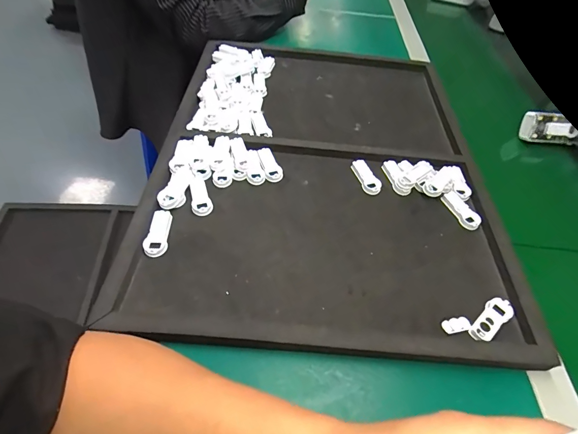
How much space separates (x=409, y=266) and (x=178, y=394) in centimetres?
26.5

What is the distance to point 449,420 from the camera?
0.583 ft

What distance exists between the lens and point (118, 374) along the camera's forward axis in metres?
0.247

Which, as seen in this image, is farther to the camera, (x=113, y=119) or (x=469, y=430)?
(x=113, y=119)

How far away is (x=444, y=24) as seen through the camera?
0.928m

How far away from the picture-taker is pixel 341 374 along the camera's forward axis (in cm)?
31.8

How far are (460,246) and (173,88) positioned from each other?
0.665m

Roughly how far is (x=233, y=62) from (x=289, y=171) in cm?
24.8

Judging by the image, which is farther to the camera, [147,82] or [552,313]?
[147,82]

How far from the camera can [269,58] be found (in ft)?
1.982

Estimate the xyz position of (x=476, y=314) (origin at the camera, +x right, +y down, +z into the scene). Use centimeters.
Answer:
(19.0, 9.9, 34.8)

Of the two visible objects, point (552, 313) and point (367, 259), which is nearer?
point (367, 259)

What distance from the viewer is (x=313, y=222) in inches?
16.20

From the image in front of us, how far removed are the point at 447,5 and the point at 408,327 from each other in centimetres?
91.9

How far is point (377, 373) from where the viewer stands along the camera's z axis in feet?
1.040

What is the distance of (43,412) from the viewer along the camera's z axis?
0.224m

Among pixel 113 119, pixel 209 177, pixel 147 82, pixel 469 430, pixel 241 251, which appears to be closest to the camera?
pixel 469 430

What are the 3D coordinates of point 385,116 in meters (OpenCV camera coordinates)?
(0.158, -0.166, 0.566)

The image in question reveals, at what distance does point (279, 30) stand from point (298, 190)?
1.333 feet

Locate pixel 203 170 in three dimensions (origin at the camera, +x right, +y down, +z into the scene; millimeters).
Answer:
(-108, -59, 435)

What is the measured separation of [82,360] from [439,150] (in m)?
0.478

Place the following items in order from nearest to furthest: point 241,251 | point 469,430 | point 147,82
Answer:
1. point 469,430
2. point 241,251
3. point 147,82

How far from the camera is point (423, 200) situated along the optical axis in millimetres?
444
